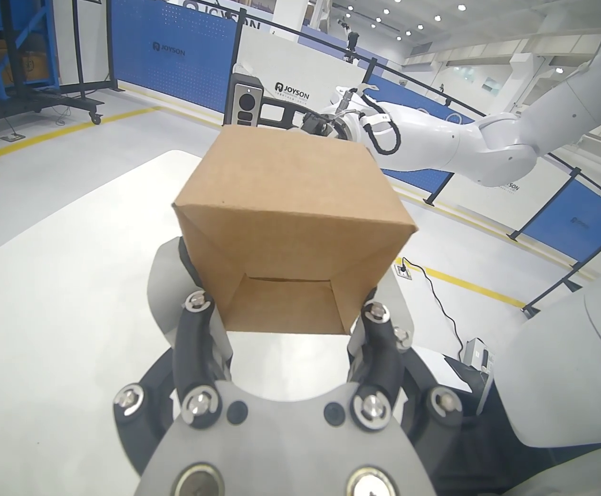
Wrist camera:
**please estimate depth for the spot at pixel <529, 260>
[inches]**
About 109.8 inches from the camera.

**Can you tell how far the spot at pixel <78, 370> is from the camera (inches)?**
The depth is 7.6 inches.

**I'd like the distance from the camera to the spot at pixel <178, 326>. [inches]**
Estimated at 3.0 inches.

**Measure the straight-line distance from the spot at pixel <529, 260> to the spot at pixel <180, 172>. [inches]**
I get 152.6 inches.

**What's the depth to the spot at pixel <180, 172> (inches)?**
Somewhere near 20.9 inches.

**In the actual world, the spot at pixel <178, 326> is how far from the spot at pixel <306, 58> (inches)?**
Just about 117.5 inches.

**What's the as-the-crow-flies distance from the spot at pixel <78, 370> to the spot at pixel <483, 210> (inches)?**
Roughly 167.7 inches.

